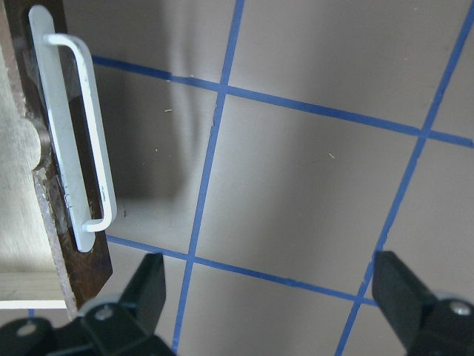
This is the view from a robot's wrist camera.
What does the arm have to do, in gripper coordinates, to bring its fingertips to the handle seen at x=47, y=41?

Left: 162 millimetres, up: 117 millimetres, forward: 124 millimetres

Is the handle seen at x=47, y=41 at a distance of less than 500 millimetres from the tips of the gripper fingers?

Yes

